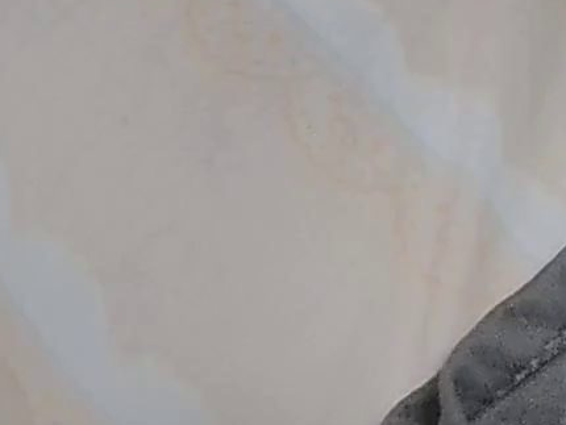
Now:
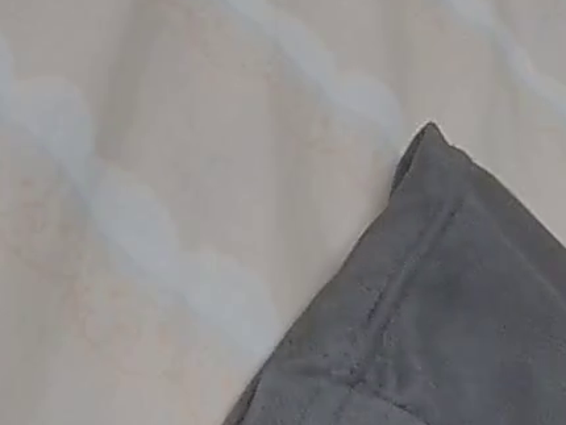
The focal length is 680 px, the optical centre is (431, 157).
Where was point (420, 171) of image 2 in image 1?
out of view
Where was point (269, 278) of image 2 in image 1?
out of view
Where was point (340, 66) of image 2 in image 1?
out of view
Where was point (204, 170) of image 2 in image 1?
out of view
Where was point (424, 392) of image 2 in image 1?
out of view
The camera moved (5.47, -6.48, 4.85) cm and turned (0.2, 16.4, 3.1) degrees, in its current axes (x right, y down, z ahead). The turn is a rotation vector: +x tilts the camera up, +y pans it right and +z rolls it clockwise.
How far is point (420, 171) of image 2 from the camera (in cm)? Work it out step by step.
In image 1: out of view, so can't triangulate
Estimated depth ≈ 16.8 cm
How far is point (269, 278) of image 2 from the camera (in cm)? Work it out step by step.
In image 1: out of view, so can't triangulate
Estimated depth ≈ 15.1 cm
